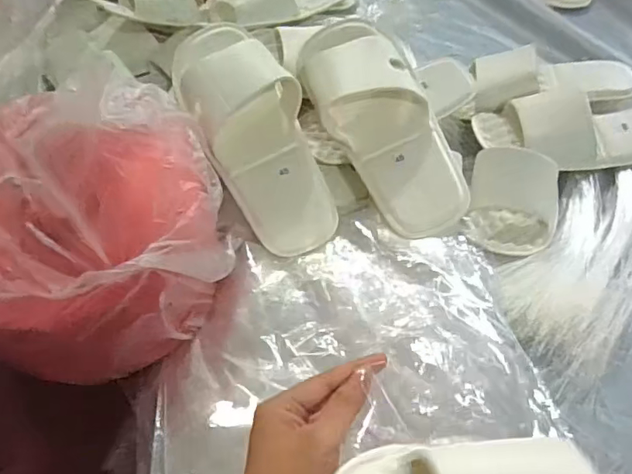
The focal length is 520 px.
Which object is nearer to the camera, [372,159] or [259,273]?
[259,273]

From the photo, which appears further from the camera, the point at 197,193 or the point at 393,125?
the point at 393,125

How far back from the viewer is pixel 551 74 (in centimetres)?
68.0

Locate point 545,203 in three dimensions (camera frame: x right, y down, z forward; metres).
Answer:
(0.248, -0.035, 0.573)

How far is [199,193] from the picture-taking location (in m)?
0.461

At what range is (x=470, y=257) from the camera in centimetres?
50.3

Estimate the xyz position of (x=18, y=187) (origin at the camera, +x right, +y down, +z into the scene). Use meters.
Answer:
(-0.254, -0.041, 0.450)

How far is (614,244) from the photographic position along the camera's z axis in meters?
0.545

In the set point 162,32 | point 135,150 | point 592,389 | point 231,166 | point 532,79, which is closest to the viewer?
point 135,150

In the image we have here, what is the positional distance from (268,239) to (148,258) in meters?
0.160

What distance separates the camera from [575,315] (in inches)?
19.37

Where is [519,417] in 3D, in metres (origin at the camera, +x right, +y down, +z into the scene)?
(0.142, 0.126, 0.356)

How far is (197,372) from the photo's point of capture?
464 millimetres

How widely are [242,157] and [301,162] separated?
63 mm

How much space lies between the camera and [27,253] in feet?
1.389

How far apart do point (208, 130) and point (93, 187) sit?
0.162 meters

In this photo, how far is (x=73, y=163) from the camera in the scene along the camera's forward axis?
0.415 metres

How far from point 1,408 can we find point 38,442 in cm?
5.4

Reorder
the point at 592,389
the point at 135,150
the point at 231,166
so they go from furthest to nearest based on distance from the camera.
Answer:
the point at 231,166
the point at 592,389
the point at 135,150

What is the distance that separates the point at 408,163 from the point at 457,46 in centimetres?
34.8

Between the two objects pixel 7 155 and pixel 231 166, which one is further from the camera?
pixel 231 166

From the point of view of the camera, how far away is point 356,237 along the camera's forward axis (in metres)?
0.534

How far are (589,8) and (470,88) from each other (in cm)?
30.8
